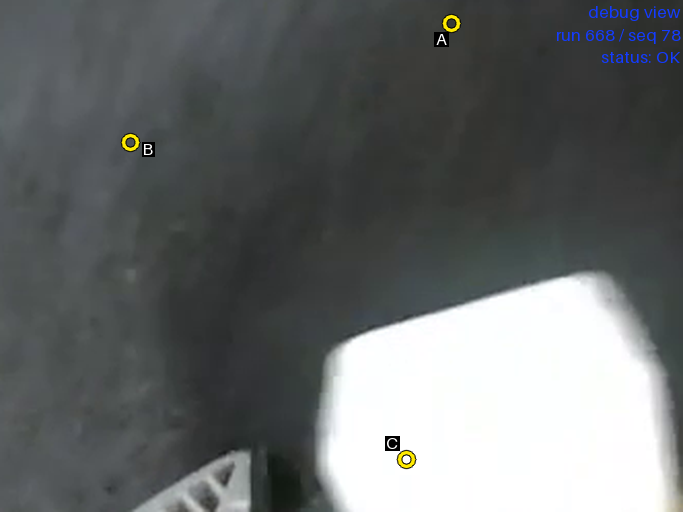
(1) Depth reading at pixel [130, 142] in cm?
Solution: It's about 9.6 cm away.
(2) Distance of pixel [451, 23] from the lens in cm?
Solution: About 9.3 cm.
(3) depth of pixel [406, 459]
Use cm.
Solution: Looks like 10.2 cm.
